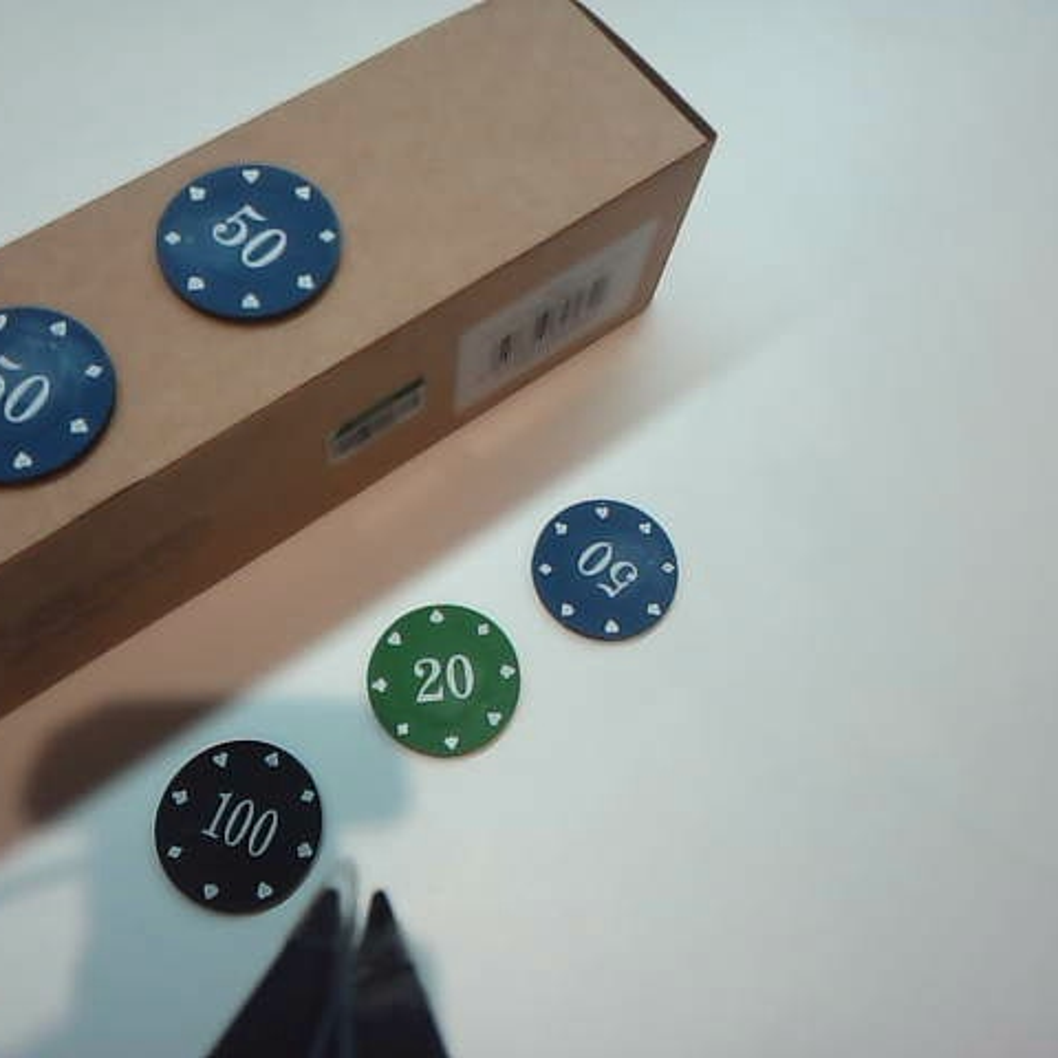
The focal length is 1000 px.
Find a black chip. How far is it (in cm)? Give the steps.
Pixel: (239, 827)
Edge pixels: (239, 741), (239, 913)
Size in pixels = 913 - 741 = 172 px
Actual size ~ 3.9 cm
Depth = focal length * actual size / size in pixels = 1000 * 3.9 / 172 = 22.7 cm
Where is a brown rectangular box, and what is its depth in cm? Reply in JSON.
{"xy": [448, 155], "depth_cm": 22.7}
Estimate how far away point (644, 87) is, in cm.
23.7
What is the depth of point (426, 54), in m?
0.237
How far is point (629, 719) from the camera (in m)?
0.253
